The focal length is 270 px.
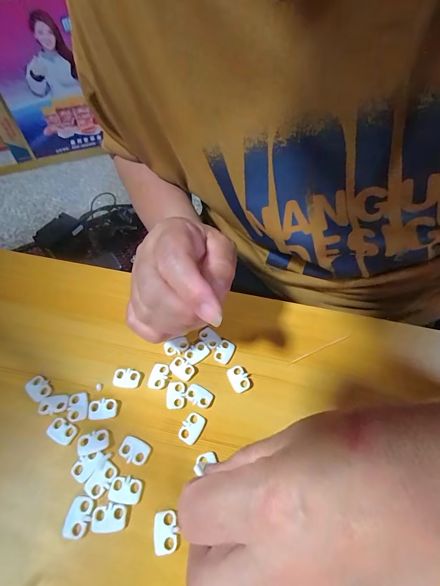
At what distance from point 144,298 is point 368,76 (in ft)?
0.595

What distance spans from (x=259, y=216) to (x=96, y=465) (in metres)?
0.197

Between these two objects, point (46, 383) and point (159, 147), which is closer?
point (46, 383)

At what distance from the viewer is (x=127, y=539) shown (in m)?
0.150

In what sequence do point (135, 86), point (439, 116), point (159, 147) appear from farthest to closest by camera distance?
point (159, 147) > point (135, 86) > point (439, 116)

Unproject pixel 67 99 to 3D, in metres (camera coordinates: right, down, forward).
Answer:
(-0.660, -0.836, 1.182)

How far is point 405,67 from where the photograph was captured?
0.146 metres

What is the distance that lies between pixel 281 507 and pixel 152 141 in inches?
11.13

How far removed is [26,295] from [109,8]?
0.246 metres

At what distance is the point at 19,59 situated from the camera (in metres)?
1.020

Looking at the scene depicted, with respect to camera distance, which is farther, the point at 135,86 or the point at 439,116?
the point at 135,86

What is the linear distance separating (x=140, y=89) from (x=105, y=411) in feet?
0.795

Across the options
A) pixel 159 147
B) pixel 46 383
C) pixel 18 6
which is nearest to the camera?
pixel 46 383

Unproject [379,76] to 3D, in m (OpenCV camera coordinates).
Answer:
(0.090, -0.122, 0.154)

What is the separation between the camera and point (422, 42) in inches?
5.39

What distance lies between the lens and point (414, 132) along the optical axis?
154 millimetres

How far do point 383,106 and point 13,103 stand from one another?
4.932ft

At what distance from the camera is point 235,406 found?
0.191m

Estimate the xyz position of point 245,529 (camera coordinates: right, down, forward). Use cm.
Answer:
(0.9, 8.6, 10.0)

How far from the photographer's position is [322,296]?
10.11 inches

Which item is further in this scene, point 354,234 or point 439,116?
point 354,234

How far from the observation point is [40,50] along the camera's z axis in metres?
1.027

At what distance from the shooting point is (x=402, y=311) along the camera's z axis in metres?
0.254
